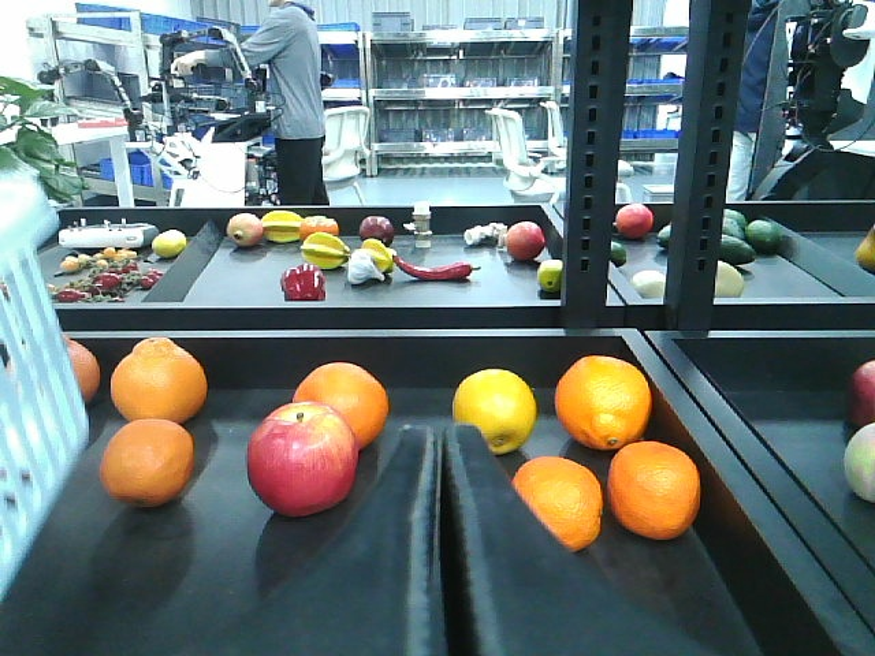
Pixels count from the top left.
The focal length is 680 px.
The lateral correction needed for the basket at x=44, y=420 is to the left.
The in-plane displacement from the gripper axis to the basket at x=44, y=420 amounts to 25 cm to the left and 15 cm down.
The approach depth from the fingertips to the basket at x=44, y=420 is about 28 cm.
